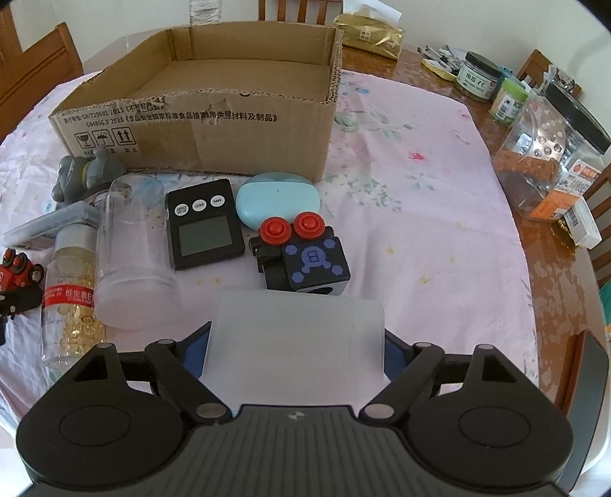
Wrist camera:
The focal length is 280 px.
Please report the distance between the lens and the open cardboard box seen at column 229, row 130. Measure in m. Digits only.
0.178
I need to know which of the black timer seen at column 204, row 225 and the frosted plastic box seen at column 293, row 337 is farther from the camera.
black timer
Which is further off, pixel column 486, row 255 or pixel column 346, row 129?
pixel column 346, row 129
how far between the pale blue case seen at column 276, row 199 and pixel column 176, row 140
Measure in m. Digits only.
0.091
If you measured straight from the black timer seen at column 204, row 225 to the frosted plastic box seen at column 293, row 337 with a ruler, what would you get? Measure in m. Digits only.
0.109
What depth does the camera see the pale blue case seen at column 276, row 199 at? Measure in m. Digits only.
0.187
